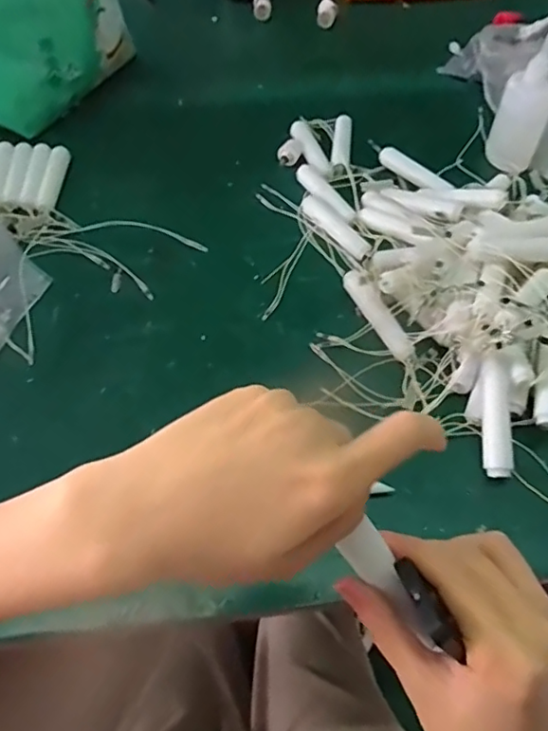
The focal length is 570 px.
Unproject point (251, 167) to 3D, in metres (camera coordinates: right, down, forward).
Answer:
(-0.024, -0.211, 0.610)

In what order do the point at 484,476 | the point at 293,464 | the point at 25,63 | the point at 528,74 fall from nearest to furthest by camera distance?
the point at 293,464 < the point at 484,476 < the point at 528,74 < the point at 25,63

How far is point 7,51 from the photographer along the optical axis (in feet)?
1.925

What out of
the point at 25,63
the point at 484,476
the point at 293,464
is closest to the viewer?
the point at 293,464

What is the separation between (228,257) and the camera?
21.18 inches

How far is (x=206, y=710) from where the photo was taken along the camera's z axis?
0.612m

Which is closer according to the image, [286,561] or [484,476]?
[286,561]

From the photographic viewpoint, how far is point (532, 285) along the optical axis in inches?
17.33

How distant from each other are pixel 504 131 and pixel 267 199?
246 millimetres

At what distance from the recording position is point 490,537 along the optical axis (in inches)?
10.32

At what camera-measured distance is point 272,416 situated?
0.722 ft

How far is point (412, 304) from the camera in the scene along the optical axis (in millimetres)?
449

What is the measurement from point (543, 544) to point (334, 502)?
9.67 inches

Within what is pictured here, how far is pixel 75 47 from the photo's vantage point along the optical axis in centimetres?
61.1

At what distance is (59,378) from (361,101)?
0.461 meters

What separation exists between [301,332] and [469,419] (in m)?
0.153

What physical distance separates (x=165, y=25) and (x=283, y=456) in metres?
0.887

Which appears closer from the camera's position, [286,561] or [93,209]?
[286,561]

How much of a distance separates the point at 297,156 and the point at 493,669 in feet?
1.698

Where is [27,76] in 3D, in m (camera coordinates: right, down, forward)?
(-0.261, -0.306, 0.608)

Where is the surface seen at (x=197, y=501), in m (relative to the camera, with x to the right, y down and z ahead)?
(-0.027, 0.048, 0.205)

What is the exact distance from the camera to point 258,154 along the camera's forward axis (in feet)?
2.031

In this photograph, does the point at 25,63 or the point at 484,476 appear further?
the point at 25,63
